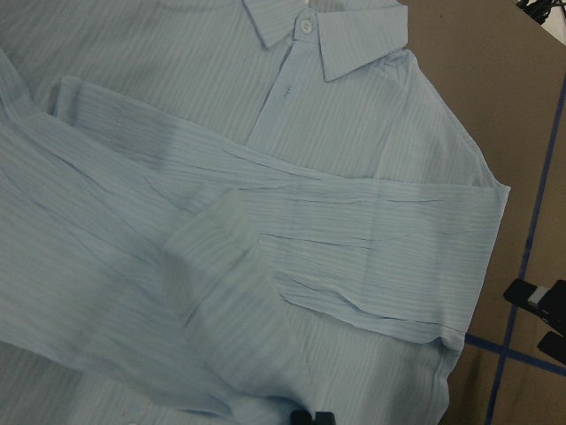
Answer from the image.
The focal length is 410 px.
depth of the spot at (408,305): 0.409 metres.
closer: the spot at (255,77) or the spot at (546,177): The spot at (255,77).
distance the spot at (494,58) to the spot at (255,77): 0.309 metres.
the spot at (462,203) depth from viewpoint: 0.448 metres.
